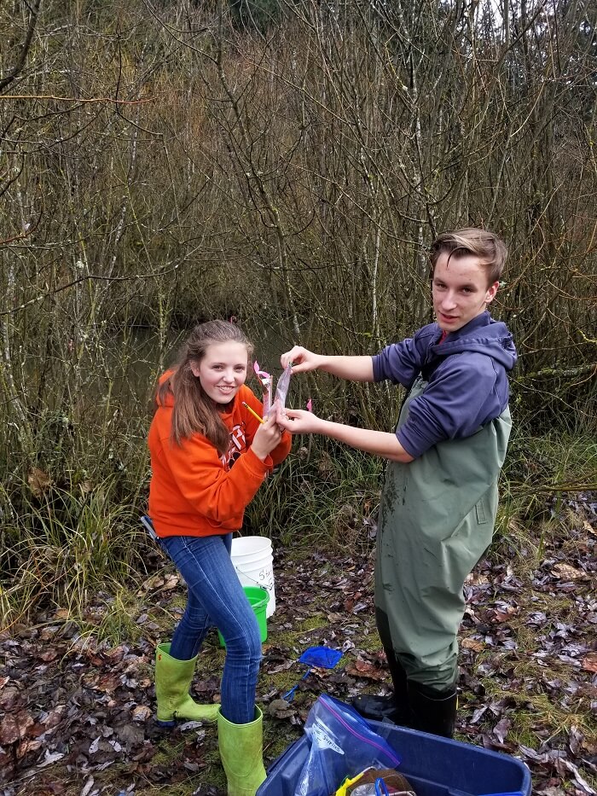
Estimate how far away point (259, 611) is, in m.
3.564
